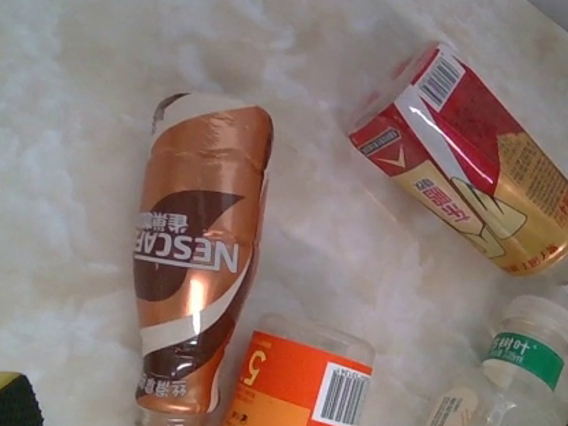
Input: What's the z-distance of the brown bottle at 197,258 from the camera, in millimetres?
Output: 222 millimetres, roughly.
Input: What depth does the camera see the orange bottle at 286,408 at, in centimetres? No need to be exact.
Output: Close to 22 centimetres.
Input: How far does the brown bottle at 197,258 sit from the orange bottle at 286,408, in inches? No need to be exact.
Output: It comes to 3 inches.
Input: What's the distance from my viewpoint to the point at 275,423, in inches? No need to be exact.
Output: Approximately 9 inches.
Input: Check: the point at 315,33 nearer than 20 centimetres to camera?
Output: no
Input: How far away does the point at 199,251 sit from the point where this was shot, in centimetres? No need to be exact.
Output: It's roughly 22 centimetres from the lens.
